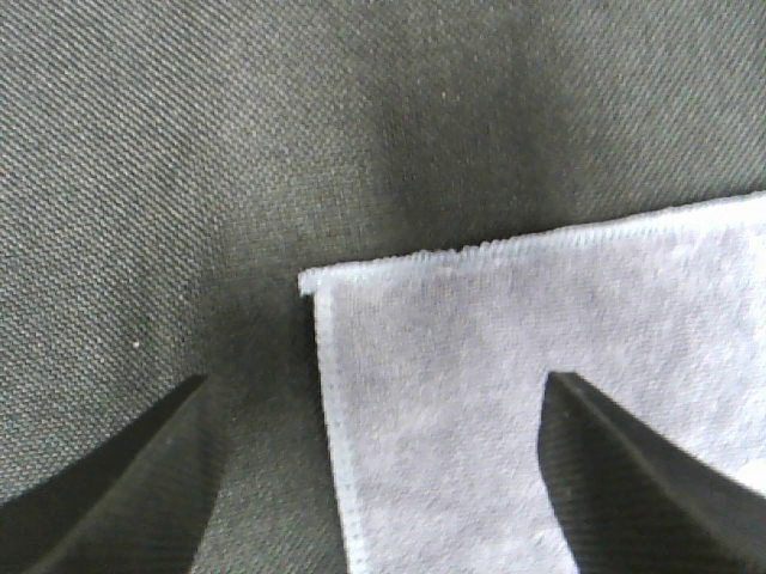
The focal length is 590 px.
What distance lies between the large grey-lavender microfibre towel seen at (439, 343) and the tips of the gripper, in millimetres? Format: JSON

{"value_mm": 41}

